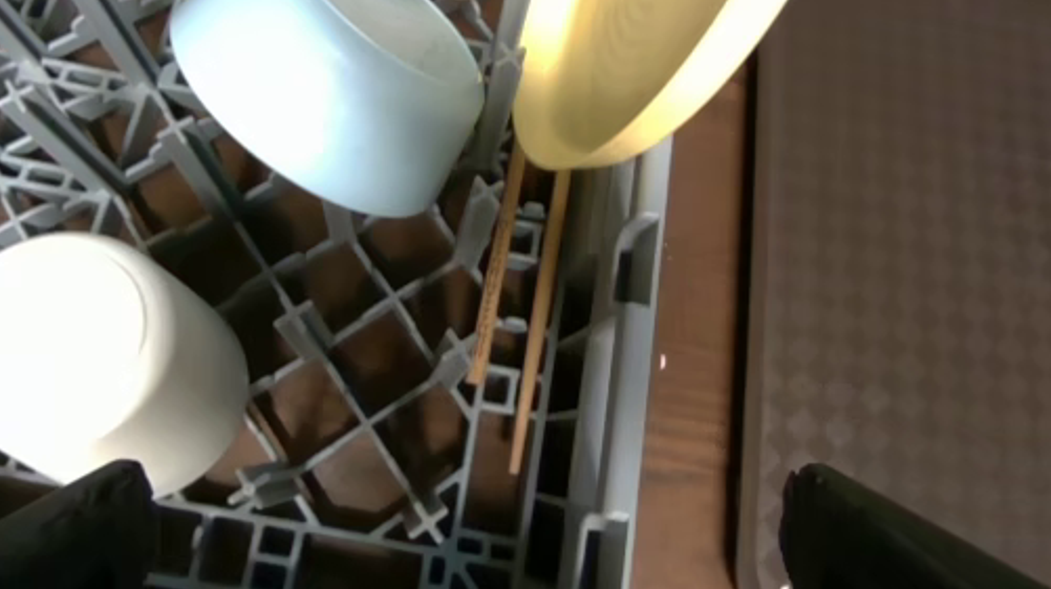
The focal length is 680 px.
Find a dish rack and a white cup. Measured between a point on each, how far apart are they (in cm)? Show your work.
Dish rack: at (613, 367), depth ≈ 22.1 cm
White cup: at (91, 378), depth ≈ 17.2 cm
Offset in the image plane ≈ 14.3 cm
Depth offset = 22.1 - 17.2 = 4.9 cm
Distance = √(offset in the image plane² + depth offset²) = √(14.3² + 4.9²) = 15.1 cm
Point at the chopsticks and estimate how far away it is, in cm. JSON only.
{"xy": [535, 338], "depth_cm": 29.3}
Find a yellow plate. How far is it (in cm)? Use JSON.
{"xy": [668, 11], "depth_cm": 25.6}
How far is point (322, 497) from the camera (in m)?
0.28
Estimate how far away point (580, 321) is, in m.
0.29
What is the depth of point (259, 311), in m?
0.30
